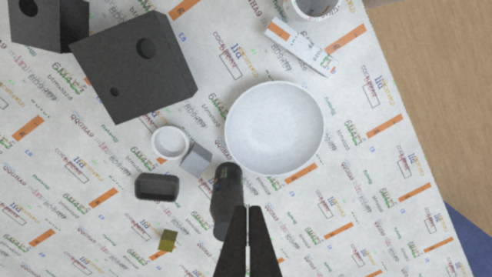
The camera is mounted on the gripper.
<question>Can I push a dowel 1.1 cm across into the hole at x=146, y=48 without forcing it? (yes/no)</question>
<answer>Yes</answer>
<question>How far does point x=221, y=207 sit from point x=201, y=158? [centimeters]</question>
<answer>8.6</answer>
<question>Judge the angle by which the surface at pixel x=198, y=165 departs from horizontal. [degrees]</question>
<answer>0</answer>
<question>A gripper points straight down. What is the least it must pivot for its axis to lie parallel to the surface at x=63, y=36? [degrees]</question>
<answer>1</answer>
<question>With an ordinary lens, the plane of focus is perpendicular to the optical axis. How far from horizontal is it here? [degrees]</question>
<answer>22</answer>
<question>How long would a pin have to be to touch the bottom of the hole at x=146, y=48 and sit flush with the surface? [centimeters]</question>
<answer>1.6</answer>
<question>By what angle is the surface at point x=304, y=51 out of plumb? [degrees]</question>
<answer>90</answer>
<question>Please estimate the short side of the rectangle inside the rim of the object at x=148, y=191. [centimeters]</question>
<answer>3.4</answer>
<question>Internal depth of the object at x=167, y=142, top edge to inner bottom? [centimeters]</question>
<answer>1.6</answer>
